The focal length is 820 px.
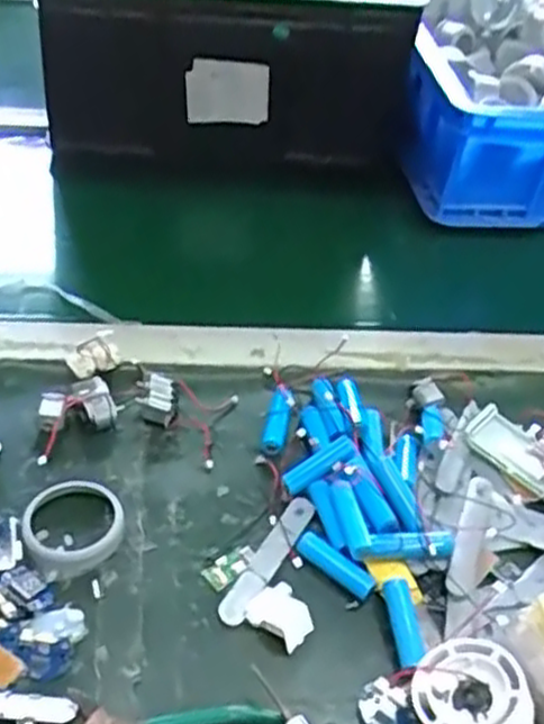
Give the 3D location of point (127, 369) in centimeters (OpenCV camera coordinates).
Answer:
(-10.0, 0.5, 56.7)

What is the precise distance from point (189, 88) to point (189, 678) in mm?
528

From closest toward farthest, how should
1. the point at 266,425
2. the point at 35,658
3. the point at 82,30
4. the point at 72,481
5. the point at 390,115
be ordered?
the point at 35,658, the point at 72,481, the point at 266,425, the point at 82,30, the point at 390,115

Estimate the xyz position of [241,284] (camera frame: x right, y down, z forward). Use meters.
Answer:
(-0.032, -0.079, 0.835)

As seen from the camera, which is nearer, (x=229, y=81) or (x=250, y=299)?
(x=229, y=81)

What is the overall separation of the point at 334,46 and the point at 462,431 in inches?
14.85

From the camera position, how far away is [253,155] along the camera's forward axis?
2.609 feet

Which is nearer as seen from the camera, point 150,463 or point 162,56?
point 150,463

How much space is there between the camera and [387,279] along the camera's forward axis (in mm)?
826

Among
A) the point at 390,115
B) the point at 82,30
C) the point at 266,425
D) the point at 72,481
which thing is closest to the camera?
the point at 72,481

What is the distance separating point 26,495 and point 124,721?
15.3 centimetres

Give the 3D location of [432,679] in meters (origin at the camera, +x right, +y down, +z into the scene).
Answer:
(0.080, 0.159, 0.424)

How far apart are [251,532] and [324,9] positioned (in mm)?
465

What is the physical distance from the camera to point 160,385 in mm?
559

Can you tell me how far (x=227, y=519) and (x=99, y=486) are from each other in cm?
8.1

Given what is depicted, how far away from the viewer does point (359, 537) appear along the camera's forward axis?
483mm

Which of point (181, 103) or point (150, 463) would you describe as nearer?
point (150, 463)

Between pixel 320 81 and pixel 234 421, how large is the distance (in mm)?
365

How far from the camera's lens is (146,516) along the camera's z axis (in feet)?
1.63

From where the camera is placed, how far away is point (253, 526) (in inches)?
19.79

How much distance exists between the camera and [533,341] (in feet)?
2.17

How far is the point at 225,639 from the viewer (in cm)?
45.1

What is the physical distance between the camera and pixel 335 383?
0.58 m
